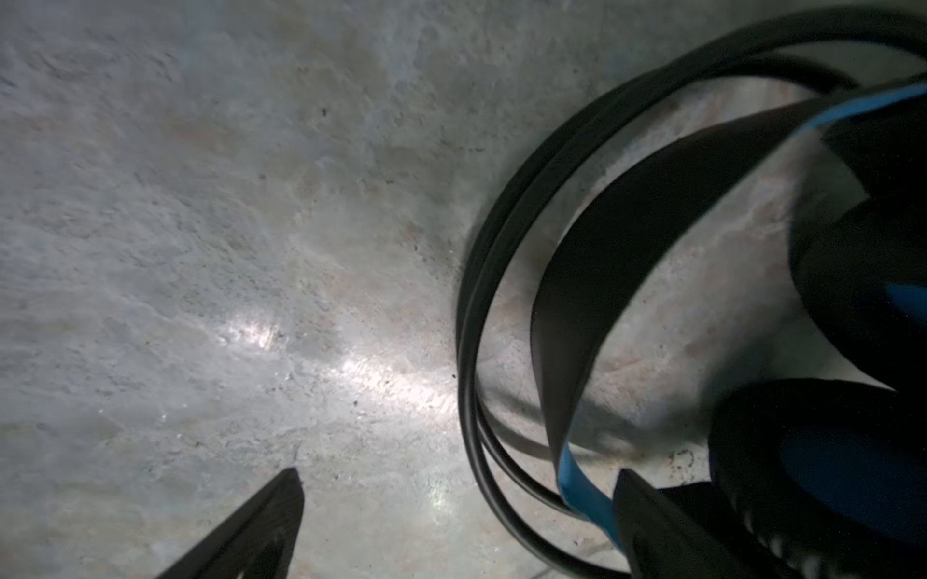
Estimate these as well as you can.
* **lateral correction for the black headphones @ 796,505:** 4.8 inches to the right
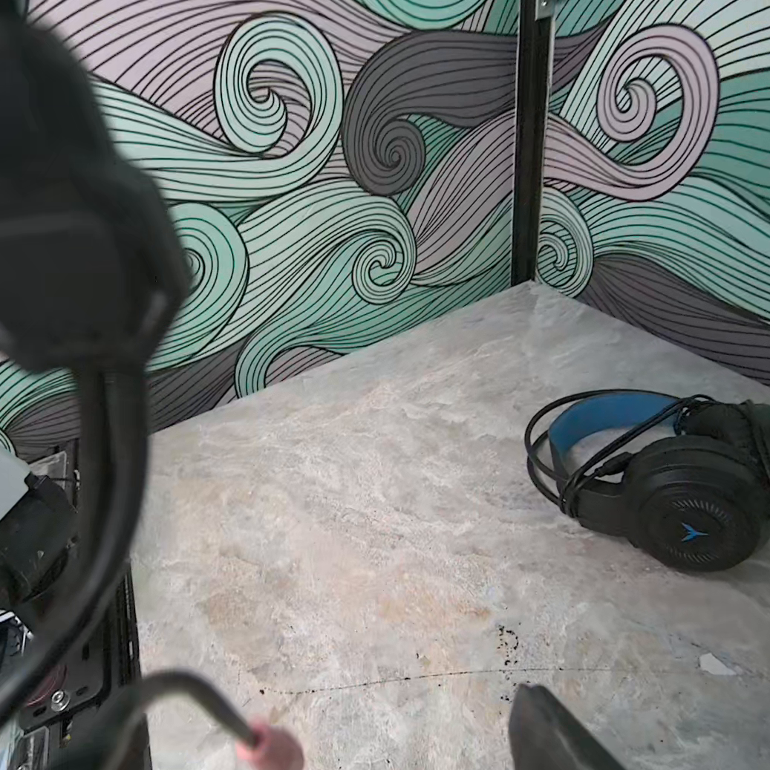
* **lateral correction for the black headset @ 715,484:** 11.1 inches to the right
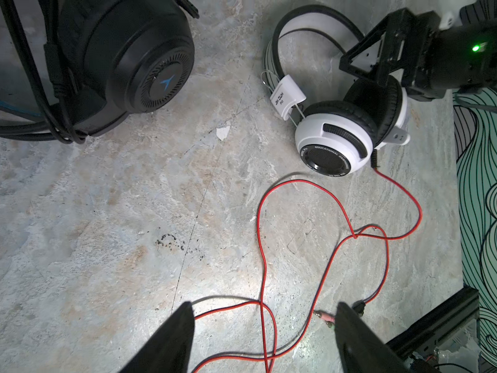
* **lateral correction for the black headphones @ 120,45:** 3.7 inches to the left
